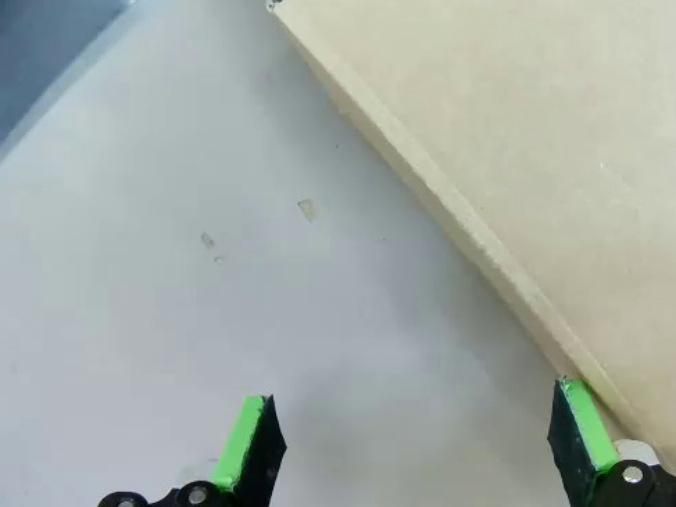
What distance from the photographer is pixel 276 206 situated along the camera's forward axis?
263 millimetres

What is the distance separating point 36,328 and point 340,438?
0.733 ft

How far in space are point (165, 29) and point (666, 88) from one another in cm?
30.3

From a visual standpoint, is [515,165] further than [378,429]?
No

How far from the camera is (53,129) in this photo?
32.2cm

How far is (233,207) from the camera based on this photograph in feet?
0.885

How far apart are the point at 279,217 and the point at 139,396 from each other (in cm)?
13.5

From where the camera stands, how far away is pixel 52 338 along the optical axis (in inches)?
11.79

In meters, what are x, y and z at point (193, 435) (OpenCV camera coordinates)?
(-0.082, 0.101, 0.262)

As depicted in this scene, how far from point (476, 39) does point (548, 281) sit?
2.67 inches

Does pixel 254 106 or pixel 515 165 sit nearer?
pixel 515 165

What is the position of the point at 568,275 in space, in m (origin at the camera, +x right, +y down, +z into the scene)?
(0.059, 0.006, 0.120)

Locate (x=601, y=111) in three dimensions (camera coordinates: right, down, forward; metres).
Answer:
(0.065, -0.035, 0.109)

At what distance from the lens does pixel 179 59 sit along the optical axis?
0.294 meters

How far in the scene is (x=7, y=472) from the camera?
1.002ft

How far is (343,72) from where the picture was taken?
14.9 centimetres

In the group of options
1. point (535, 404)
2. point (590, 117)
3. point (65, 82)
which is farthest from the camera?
point (65, 82)

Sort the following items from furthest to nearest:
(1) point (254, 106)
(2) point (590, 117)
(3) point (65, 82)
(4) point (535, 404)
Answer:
1. (3) point (65, 82)
2. (1) point (254, 106)
3. (4) point (535, 404)
4. (2) point (590, 117)

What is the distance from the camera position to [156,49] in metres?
0.302

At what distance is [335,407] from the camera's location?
0.243m

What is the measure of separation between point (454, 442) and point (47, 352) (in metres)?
0.265

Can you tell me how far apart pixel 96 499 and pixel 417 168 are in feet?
0.967

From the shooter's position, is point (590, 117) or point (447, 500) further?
point (447, 500)
